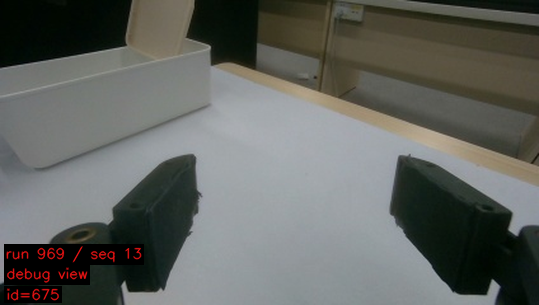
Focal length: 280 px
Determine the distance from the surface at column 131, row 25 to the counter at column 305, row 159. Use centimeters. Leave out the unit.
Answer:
32.2
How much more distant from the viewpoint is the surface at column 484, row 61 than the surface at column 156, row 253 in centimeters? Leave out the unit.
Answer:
121.0
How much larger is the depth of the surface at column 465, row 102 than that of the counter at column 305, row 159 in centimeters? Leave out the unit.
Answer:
173.4
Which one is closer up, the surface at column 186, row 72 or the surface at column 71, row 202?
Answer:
surface at column 71, row 202
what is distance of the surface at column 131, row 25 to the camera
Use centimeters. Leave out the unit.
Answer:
40.4
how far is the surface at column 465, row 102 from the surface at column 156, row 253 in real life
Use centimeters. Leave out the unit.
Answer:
256.1
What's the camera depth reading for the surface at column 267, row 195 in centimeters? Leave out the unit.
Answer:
29.8
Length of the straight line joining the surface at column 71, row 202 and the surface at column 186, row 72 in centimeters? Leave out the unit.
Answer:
22.0
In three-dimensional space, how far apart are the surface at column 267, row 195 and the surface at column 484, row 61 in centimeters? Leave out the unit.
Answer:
148.0
